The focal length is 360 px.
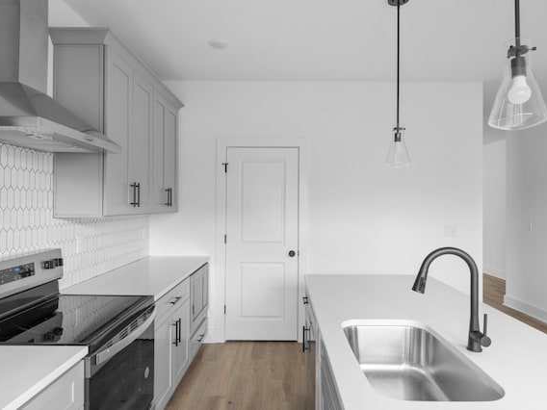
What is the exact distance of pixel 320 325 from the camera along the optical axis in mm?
1546

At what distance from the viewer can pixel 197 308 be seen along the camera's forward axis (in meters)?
3.13

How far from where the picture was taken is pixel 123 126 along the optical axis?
7.86ft

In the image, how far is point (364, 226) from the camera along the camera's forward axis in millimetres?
3650

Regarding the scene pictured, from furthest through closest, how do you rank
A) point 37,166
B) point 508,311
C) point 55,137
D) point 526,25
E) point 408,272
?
1. point 508,311
2. point 408,272
3. point 526,25
4. point 37,166
5. point 55,137

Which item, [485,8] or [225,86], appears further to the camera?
[225,86]

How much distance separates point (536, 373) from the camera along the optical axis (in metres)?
1.11

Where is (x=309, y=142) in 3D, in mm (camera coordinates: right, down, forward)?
(371, -636, 3644)

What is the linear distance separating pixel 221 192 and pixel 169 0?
72.0 inches

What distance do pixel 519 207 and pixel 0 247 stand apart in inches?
214

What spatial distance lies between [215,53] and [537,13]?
7.68 ft

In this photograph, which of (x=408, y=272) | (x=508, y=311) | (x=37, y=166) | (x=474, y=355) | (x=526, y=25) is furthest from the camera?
(x=508, y=311)

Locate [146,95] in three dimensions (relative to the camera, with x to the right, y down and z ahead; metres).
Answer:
(-0.98, -0.85, 2.78)

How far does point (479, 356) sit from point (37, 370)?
149 cm

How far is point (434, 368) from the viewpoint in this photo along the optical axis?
4.78 feet

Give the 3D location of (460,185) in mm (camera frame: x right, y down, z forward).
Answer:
(1923, -203, 3614)

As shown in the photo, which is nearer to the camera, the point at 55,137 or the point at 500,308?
the point at 55,137

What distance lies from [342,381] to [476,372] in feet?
1.57

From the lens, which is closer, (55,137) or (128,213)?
(55,137)

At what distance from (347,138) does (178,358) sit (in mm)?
2535

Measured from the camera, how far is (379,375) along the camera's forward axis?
1571 millimetres

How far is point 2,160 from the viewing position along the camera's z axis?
1.81 meters

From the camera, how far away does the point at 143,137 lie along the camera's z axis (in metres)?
2.75
